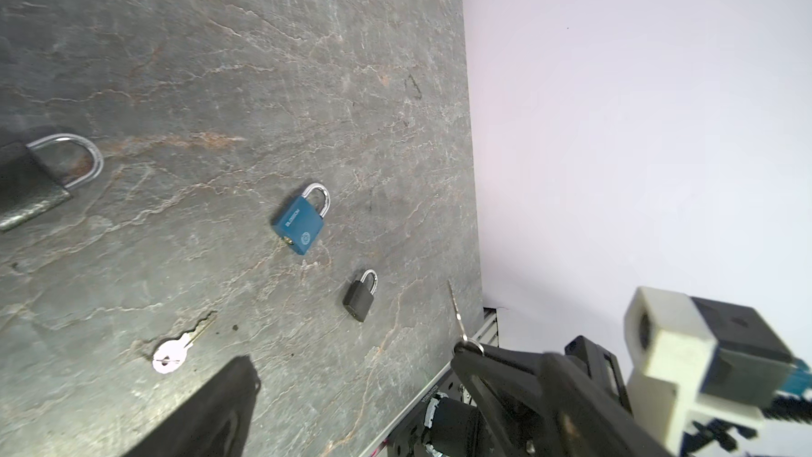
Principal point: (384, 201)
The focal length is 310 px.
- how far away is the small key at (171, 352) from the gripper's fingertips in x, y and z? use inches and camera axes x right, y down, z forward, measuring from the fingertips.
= [-5.5, 1.6, 4.0]
